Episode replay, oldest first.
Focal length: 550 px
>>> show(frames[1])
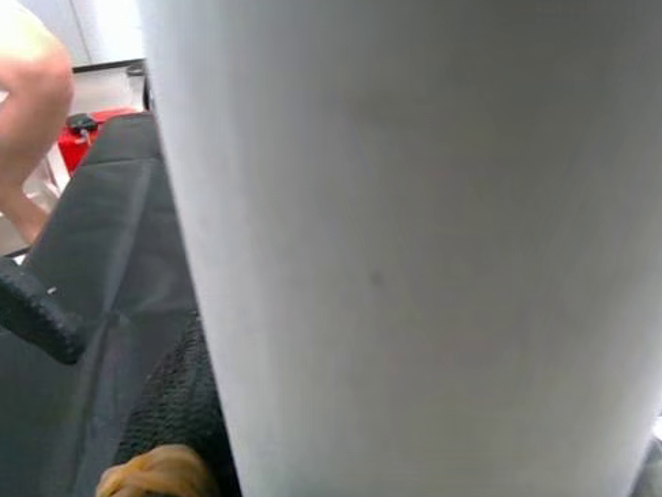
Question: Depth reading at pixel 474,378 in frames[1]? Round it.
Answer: Approx. 5 centimeters.

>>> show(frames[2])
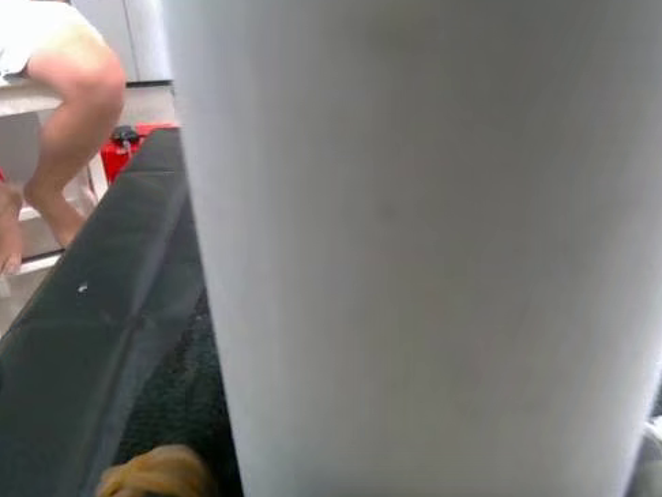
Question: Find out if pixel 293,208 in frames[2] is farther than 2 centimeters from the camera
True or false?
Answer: True.

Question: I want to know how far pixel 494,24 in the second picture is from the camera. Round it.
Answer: Approx. 4 centimeters.

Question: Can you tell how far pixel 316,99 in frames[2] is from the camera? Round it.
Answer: Approx. 4 centimeters.

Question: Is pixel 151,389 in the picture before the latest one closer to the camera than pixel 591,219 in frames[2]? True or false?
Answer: False.

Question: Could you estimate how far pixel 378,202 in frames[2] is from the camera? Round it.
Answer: Approx. 4 centimeters.

